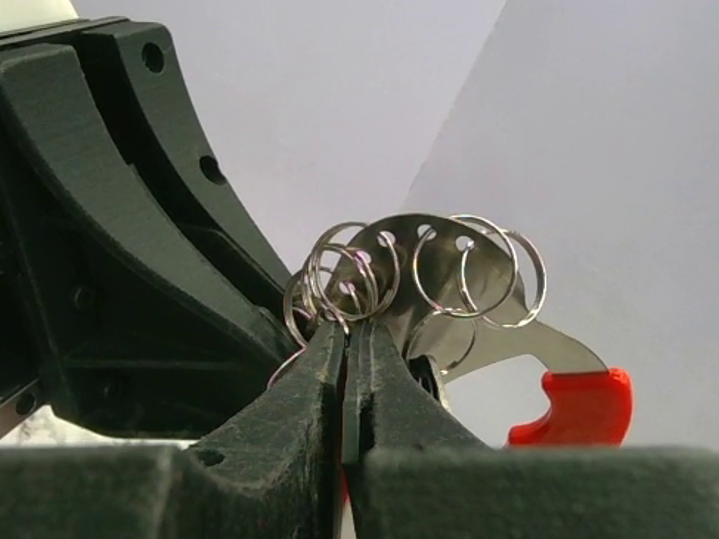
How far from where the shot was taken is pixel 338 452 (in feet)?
0.332

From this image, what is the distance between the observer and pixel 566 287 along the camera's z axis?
0.753 m

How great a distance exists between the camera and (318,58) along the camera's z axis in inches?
30.26

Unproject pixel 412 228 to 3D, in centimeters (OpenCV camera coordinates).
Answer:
(1.2, -0.9, 14.1)

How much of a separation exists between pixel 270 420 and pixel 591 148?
73.2 centimetres

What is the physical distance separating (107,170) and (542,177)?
70.9 centimetres

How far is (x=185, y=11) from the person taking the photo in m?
0.657

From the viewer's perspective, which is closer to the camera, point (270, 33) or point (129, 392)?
point (129, 392)

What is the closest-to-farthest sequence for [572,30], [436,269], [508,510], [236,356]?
[508,510]
[436,269]
[236,356]
[572,30]

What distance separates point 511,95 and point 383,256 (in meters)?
0.759

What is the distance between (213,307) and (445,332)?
0.056 m

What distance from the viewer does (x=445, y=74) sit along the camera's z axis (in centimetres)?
88.7

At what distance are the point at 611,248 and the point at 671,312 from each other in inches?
3.84

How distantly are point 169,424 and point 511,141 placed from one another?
73.5cm

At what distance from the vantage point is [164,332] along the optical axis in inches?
6.52

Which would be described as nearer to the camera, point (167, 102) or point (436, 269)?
point (436, 269)

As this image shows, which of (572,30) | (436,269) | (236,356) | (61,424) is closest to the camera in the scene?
(436,269)

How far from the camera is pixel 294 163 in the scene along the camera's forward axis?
83.6 cm

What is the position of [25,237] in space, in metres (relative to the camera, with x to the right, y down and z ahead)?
(-0.077, -0.008, 0.149)

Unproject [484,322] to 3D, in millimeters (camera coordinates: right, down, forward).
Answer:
(28, 12, 140)

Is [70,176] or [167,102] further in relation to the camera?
[167,102]

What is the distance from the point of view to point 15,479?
0.035m

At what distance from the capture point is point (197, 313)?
6.11 inches
